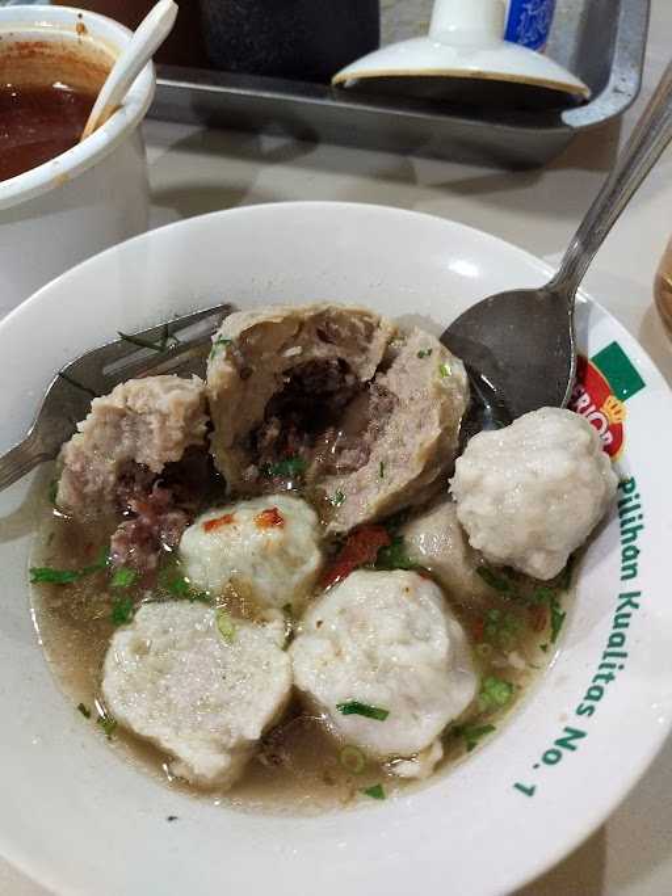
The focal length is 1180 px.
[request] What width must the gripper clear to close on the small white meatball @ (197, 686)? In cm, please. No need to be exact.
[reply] About 4 centimeters.
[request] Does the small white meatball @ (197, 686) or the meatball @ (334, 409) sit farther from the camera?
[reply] The meatball.
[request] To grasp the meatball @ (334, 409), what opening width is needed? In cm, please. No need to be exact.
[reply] About 6 centimeters.
